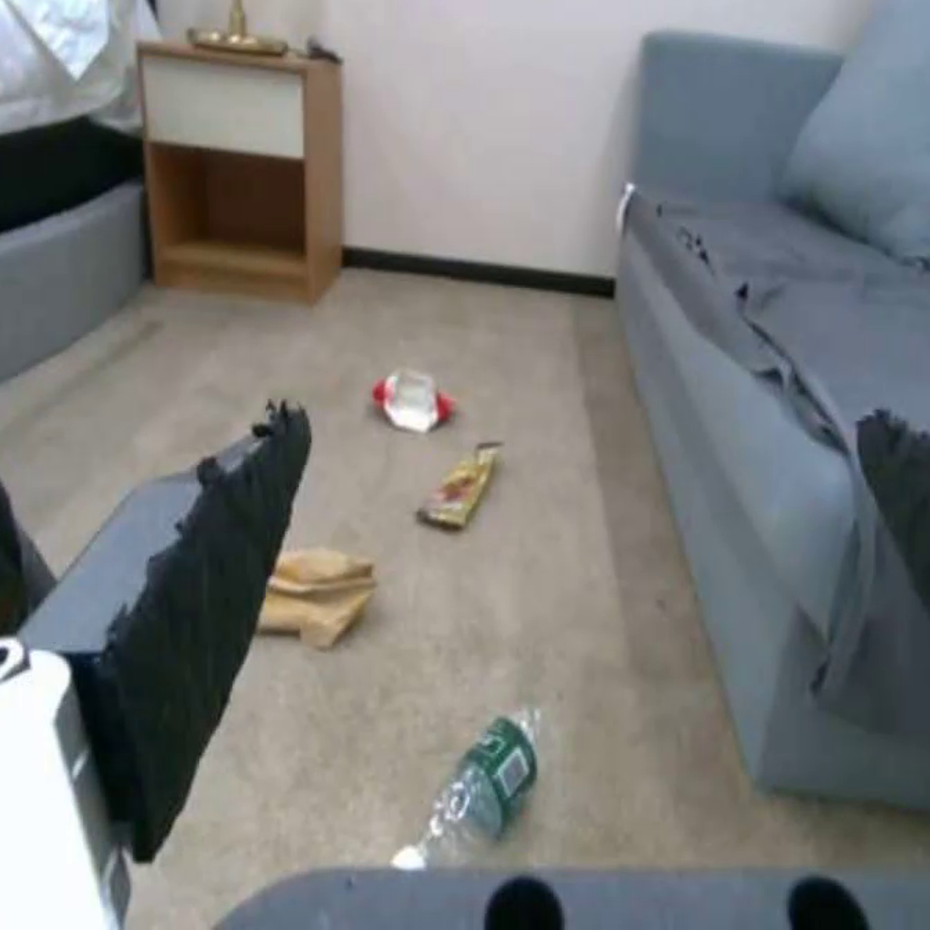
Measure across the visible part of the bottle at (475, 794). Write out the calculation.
True span ≈ 6.8 cm
Edges: (451, 778), (512, 820)
Apparent span = √((512 − 451)² + (820 − 778)²) = 74 px
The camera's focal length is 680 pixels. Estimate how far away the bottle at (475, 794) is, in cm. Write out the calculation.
Depth = focal length × true span / apparent span = 680 × 6.8 / 74 = 62.5 cm
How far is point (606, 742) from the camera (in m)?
0.74
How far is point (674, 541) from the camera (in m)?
1.06
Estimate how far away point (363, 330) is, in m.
1.62
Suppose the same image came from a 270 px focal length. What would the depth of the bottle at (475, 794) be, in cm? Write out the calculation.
Depth = focal length × true span / apparent span = 270 × 6.8 / 74 = 24.8 cm
